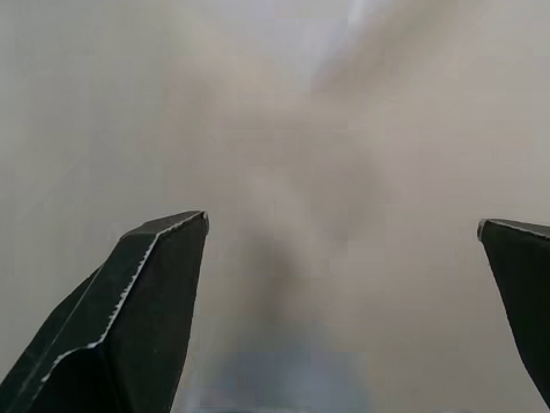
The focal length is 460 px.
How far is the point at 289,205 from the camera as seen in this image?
5.41 inches

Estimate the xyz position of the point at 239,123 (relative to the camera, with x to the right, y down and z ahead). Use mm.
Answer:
(-11, -27, 146)

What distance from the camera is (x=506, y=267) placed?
0.089 meters

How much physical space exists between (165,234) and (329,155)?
7.7 cm

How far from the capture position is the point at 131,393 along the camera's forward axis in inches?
2.57

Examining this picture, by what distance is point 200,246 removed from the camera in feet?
0.327

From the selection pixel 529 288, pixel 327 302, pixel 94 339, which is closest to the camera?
pixel 94 339

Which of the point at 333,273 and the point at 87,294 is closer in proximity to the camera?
the point at 87,294

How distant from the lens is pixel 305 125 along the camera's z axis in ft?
0.483

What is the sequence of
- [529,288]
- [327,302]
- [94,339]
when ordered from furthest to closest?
[327,302] → [529,288] → [94,339]

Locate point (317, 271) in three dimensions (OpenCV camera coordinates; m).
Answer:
(0.012, 0.018, 0.130)

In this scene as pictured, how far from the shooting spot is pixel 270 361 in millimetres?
116

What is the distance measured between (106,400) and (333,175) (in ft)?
0.314

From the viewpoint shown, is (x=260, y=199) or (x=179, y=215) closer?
(x=179, y=215)

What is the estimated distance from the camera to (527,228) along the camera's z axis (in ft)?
0.273

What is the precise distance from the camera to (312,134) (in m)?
0.146

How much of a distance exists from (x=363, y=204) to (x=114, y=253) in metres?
0.085

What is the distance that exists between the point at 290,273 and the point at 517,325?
60 mm

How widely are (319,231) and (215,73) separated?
6.4 cm

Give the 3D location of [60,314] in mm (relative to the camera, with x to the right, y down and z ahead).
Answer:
(-29, 15, 64)

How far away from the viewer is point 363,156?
0.144 meters

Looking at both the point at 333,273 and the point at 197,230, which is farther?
the point at 333,273
